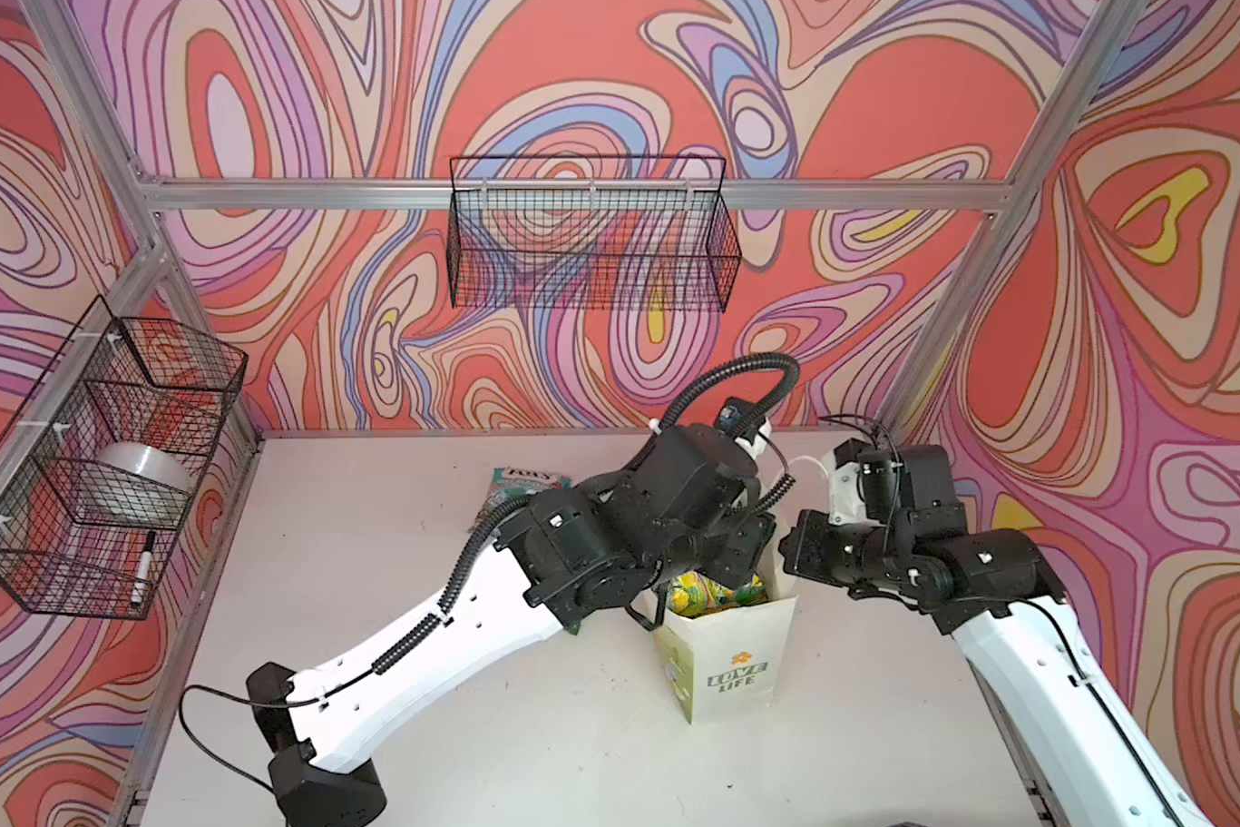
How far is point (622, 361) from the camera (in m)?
1.180
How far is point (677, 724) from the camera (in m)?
0.896
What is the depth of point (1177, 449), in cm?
69.7
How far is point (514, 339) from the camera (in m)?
1.136
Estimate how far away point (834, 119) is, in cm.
87.9
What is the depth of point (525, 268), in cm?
104.6
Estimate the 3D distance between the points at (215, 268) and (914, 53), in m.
0.993
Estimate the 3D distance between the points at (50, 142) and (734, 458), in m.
0.868
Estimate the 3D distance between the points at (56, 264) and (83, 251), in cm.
5.6
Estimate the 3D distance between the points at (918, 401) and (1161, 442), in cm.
49.1
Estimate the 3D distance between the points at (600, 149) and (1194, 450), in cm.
76.2
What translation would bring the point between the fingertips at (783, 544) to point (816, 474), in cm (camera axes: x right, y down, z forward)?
1.2, -7.8, -6.3
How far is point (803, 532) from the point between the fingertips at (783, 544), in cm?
11.1
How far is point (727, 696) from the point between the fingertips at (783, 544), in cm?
20.7
